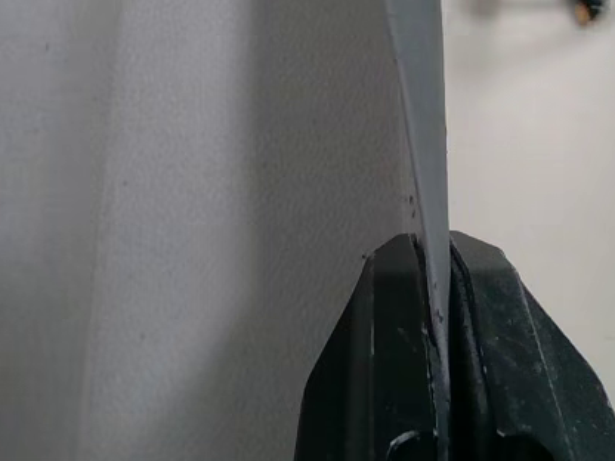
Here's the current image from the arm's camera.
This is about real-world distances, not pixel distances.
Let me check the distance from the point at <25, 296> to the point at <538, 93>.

115 mm

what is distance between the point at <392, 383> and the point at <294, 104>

64 mm

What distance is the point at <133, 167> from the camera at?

111 mm

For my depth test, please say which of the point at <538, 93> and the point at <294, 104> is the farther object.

the point at <538, 93>

